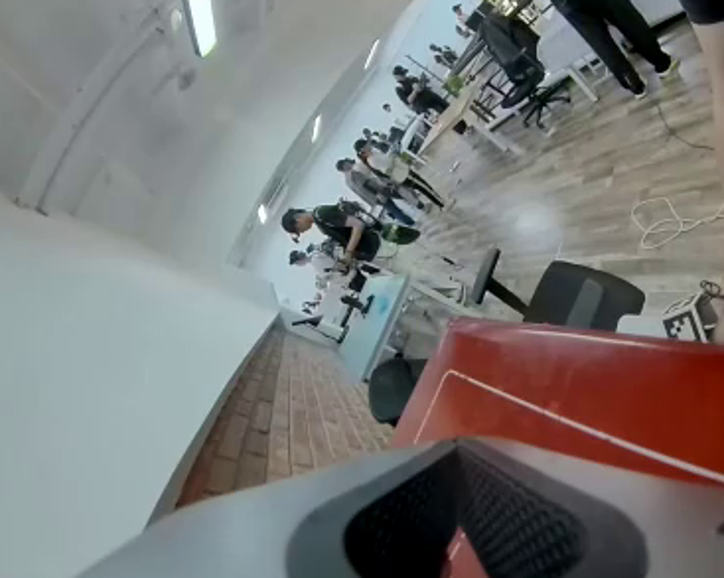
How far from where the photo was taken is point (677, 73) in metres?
1.081

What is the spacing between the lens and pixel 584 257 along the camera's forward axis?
145.9cm

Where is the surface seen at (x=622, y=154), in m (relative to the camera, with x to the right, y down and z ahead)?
(1.730, -0.978, 1.415)

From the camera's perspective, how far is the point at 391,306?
2150 millimetres

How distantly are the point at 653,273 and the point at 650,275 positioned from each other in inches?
0.91

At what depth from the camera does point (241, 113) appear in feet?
9.472

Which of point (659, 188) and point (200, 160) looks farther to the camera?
point (200, 160)

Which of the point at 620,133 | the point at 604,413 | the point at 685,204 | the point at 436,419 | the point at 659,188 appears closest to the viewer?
the point at 604,413

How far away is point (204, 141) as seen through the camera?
9.225 ft

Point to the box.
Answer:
(713, 409)

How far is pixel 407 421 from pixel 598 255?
1823 mm

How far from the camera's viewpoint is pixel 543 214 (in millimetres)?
1949

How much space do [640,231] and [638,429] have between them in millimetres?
1836

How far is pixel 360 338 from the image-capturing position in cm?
247.6

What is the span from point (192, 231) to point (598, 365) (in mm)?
3519

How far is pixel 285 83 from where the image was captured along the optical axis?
9.677 ft

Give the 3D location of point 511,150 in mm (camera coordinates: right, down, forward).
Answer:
(1569, -1561, 2780)

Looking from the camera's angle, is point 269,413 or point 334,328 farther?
point 334,328
